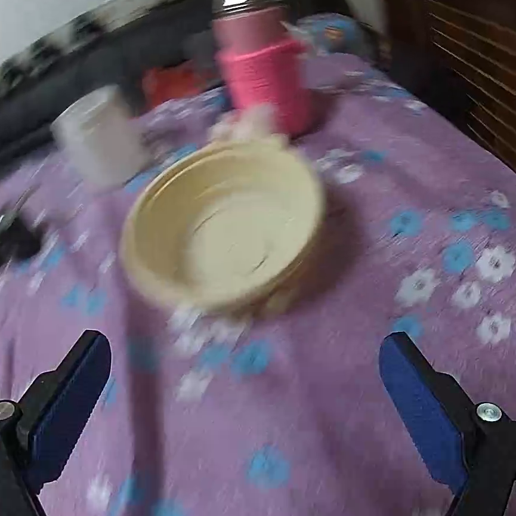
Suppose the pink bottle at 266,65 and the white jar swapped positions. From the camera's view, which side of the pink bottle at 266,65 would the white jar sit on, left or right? Right
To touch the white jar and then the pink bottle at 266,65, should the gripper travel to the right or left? Right
